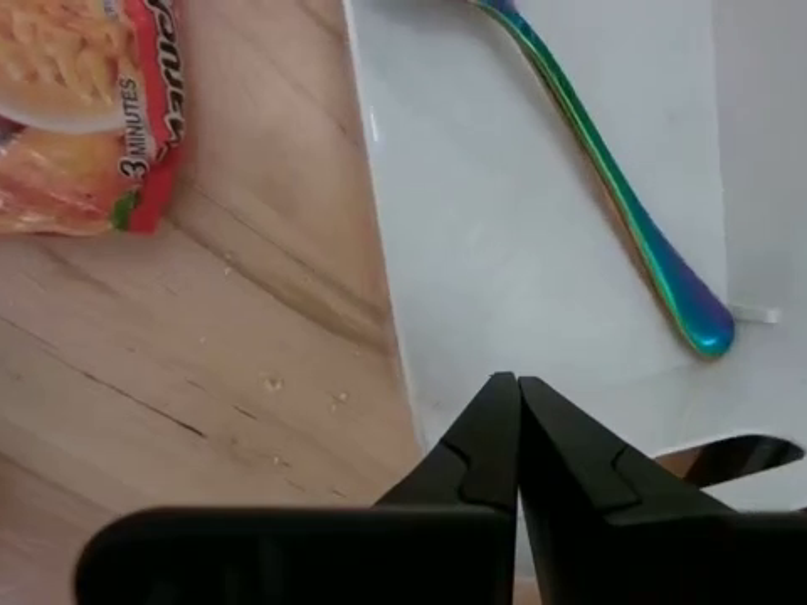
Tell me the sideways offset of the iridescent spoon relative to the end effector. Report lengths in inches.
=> 3 inches to the right
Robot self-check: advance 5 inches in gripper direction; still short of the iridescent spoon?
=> No
